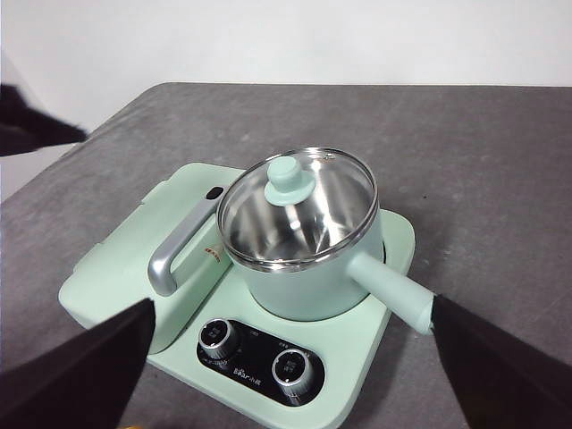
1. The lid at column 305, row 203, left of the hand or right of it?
Right.
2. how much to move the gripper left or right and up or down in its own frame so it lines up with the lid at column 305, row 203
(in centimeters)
1.1 cm right; 5.2 cm down.
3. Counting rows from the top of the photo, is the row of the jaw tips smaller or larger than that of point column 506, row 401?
Smaller.
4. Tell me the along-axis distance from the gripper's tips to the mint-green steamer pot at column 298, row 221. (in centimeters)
24.0 cm.
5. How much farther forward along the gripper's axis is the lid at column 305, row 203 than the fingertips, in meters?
0.241 m.
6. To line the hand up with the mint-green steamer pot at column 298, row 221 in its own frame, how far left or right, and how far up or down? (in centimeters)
0.5 cm right; 6.9 cm down.
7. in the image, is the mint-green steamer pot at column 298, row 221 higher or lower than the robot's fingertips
Higher.
